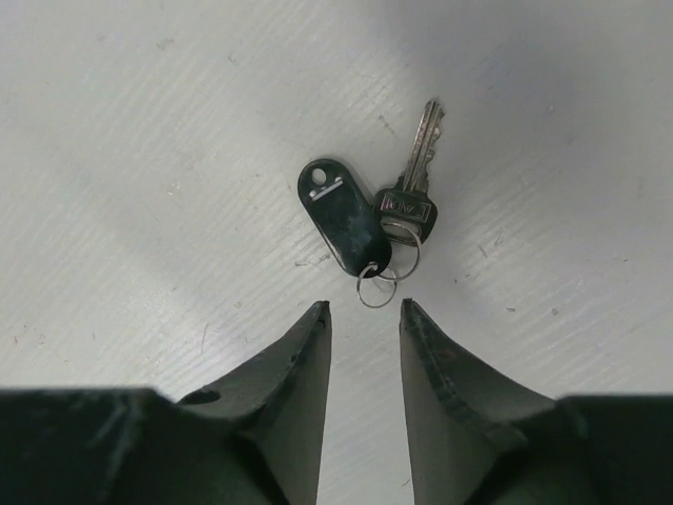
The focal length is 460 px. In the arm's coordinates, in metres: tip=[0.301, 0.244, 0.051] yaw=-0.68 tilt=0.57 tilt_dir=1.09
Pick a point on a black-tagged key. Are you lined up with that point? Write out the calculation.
Black-tagged key: at (332, 199)
Where the gripper would land: (375, 278)
Error right in the picture: about -0.017 m
Error up in the picture: about 0.032 m
Picture right, in the arm's axes = (cos(yaw), sin(yaw)) = (cos(-0.68), sin(-0.68)) = (0.778, -0.629)
Picture up, in the arm's axes = (-sin(yaw), cos(yaw)) = (0.629, 0.778)
Move = error right * picture right + error up * picture up = -0.017 * (0.778, -0.629) + 0.032 * (0.629, 0.778) = (0.007, 0.036) m
Target = tip + move = (0.301, 0.244) + (0.007, 0.036) = (0.308, 0.280) m
Distance to move = sqrt(0.007^2 + 0.036^2) = 0.037 m
Lined up (within 0.02 m)? 0.037 >= 0.02, so no
